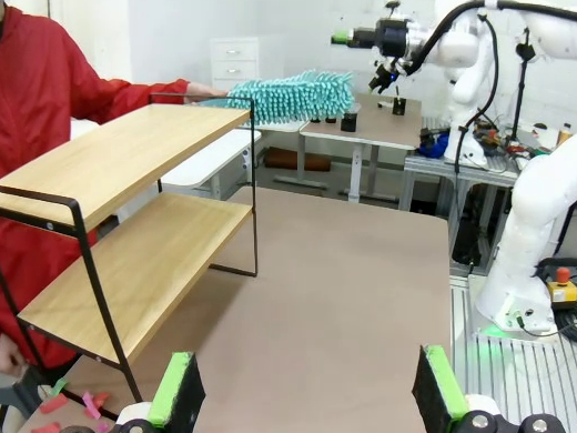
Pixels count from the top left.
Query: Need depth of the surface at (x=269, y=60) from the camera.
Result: Close to 221 cm.
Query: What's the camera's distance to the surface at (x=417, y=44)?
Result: I'd say 84 cm.
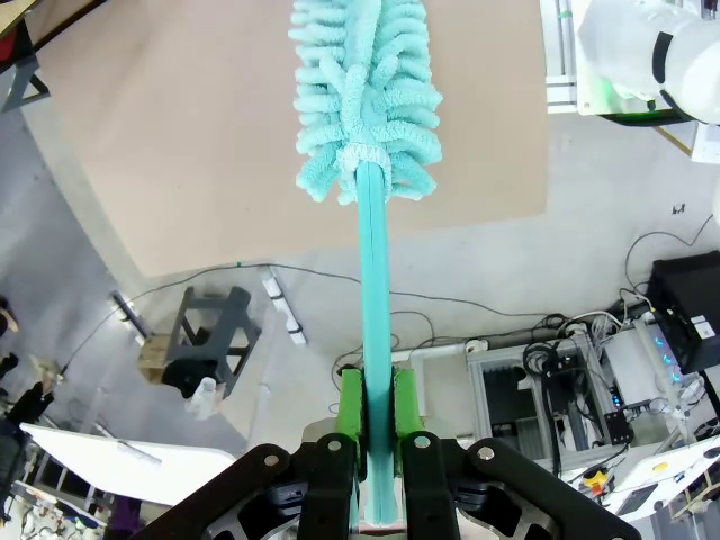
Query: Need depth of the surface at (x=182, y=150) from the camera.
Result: Close to 45 cm.
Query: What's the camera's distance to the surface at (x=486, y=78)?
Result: I'd say 38 cm.
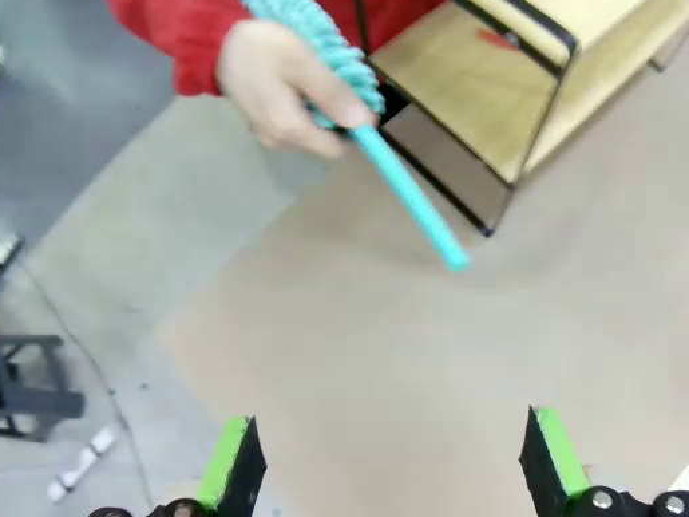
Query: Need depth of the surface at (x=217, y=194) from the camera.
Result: Close to 166 cm.
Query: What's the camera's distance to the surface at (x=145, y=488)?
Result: I'd say 144 cm.
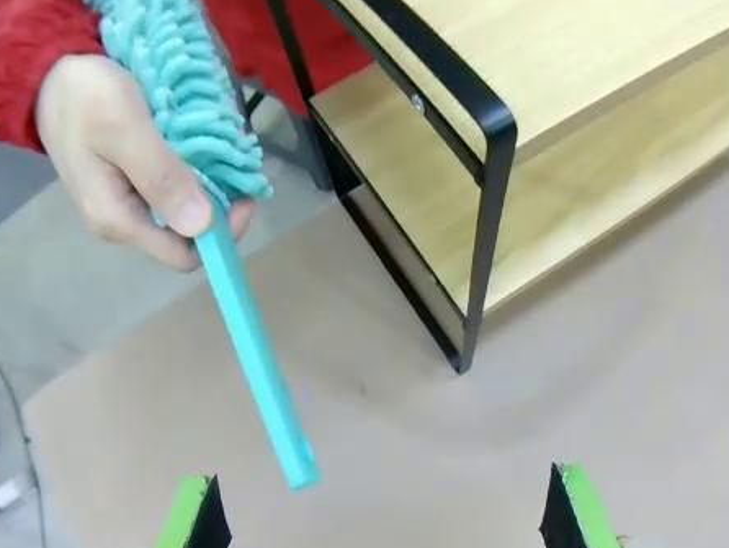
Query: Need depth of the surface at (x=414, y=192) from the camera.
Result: Close to 38 cm.
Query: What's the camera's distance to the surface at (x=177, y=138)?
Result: I'd say 24 cm.
